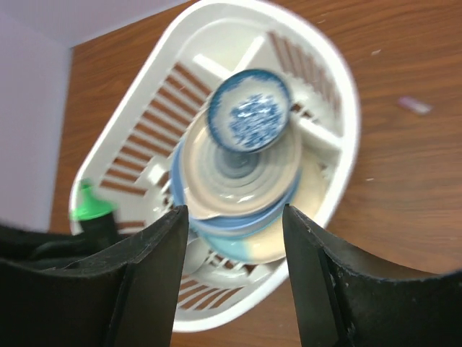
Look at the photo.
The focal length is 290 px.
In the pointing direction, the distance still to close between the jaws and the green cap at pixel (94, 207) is 2.4 cm.
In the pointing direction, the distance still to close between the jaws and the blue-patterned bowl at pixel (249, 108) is 26.3 cm.
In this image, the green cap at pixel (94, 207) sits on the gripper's left.
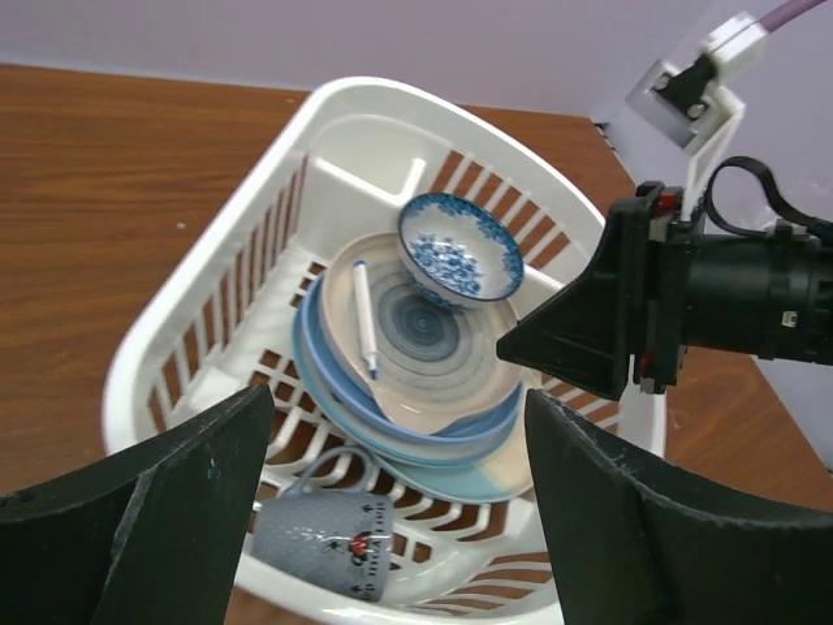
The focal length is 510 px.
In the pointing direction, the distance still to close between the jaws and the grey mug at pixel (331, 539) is 2.7 cm.
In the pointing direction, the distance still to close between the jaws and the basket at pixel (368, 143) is 34.4 cm.
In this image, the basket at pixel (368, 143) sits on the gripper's left.
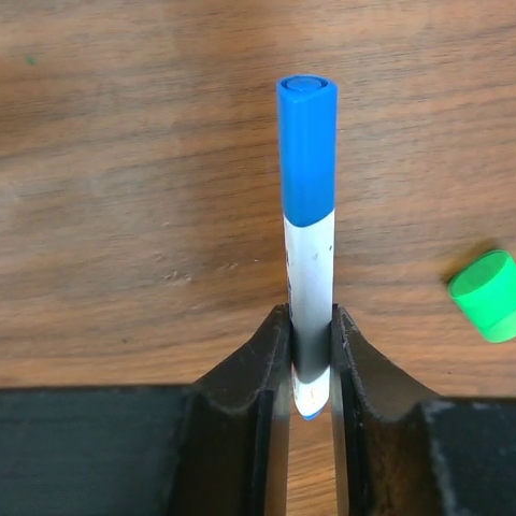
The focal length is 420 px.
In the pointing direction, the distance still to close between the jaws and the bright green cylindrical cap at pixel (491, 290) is 0.9 cm.
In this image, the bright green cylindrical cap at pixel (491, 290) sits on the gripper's right.
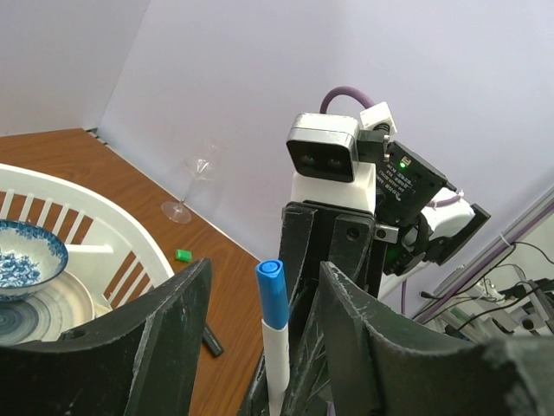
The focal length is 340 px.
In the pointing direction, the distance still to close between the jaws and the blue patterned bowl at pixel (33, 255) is 17.2 cm.
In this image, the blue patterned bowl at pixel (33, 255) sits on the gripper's left.
